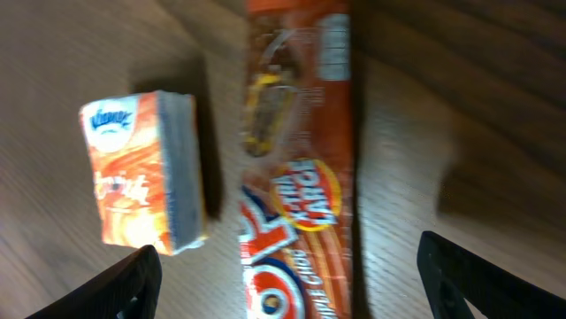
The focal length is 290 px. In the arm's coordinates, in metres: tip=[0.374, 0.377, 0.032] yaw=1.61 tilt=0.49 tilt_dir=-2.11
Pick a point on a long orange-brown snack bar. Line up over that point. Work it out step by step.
Long orange-brown snack bar: at (295, 198)
Spot straight below the gripper: (298, 242)
Gap right in the image ≈ -0.001 m
Gap up in the image ≈ 0.017 m
Image right, in the arm's axes = (cos(yaw), sin(yaw)) = (cos(1.61), sin(1.61)) = (-0.039, 0.999)
Image up, in the arm's axes = (-sin(yaw), cos(yaw)) = (-0.999, -0.039)
Move = gap right * image right + gap up * image up = -0.001 * (-0.039, 0.999) + 0.017 * (-0.999, -0.039) = (-0.017, -0.002) m
Goal = tip + move = (0.374, 0.377) + (-0.017, -0.002) = (0.357, 0.375) m
Length of the move = sqrt((-0.017)^2 + (-0.002)^2) = 0.017 m
Lined up before moving (within 0.02 m)? 0.017 < 0.02, so yes
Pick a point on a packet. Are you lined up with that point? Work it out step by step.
Packet: at (140, 125)
Spot straight below the gripper: (298, 242)
Gap right in the image ≈ -0.069 m
Gap up in the image ≈ 0.044 m
Image right, in the arm's axes = (cos(yaw), sin(yaw)) = (cos(1.61), sin(1.61)) = (-0.039, 0.999)
Image up, in the arm's axes = (-sin(yaw), cos(yaw)) = (-0.999, -0.039)
Move = gap right * image right + gap up * image up = -0.069 * (-0.039, 0.999) + 0.044 * (-0.999, -0.039) = (-0.041, -0.071) m
Goal = tip + move = (0.374, 0.377) + (-0.041, -0.071) = (0.333, 0.306) m
Length of the move = sqrt((-0.041)^2 + (-0.071)^2) = 0.082 m
Lined up (within 0.02 m)? 0.082 >= 0.02, so no
